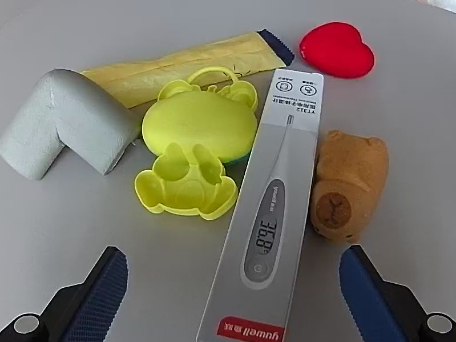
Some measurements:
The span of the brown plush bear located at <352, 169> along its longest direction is 4 centimetres.
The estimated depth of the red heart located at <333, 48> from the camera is 21 centimetres.
